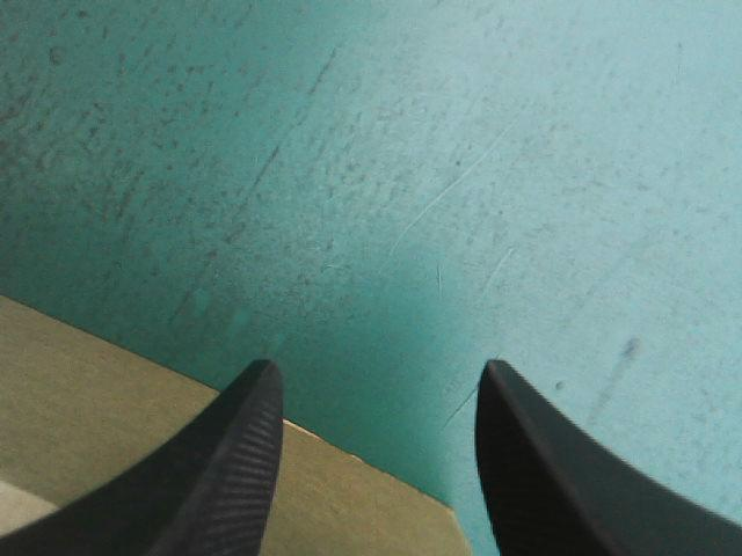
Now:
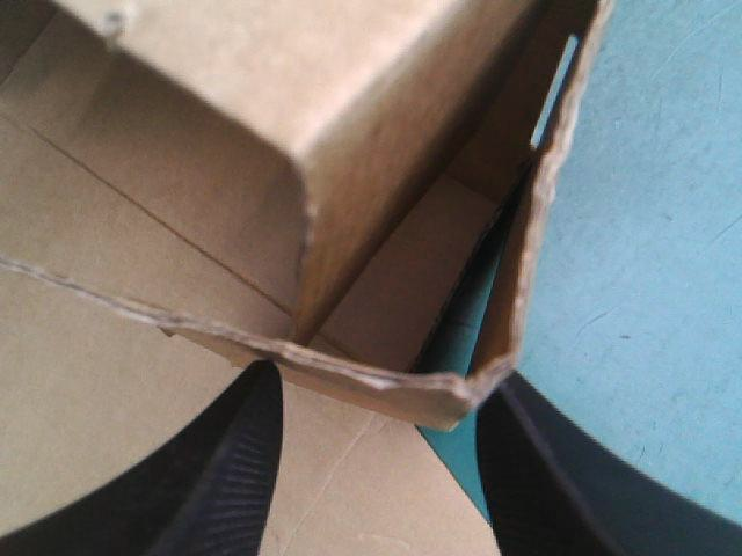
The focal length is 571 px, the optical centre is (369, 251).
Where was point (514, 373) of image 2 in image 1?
on the gripper
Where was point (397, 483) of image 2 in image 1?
out of view
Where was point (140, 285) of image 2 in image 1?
out of view
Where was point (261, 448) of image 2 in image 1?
on the gripper
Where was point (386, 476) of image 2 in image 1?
out of view
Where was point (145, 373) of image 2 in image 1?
out of view
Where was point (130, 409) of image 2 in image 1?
out of view
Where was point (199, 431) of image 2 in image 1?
on the gripper
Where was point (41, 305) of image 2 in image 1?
out of view
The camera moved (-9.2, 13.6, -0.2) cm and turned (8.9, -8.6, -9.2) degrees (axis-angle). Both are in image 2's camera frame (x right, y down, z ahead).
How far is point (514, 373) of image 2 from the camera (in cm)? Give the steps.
Match in image 1: it moves with the camera, so can't triangulate
Depth by eye: about 11.2 cm
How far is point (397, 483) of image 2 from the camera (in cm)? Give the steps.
Match in image 1: out of view, so can't triangulate
Depth by eye: about 25.4 cm
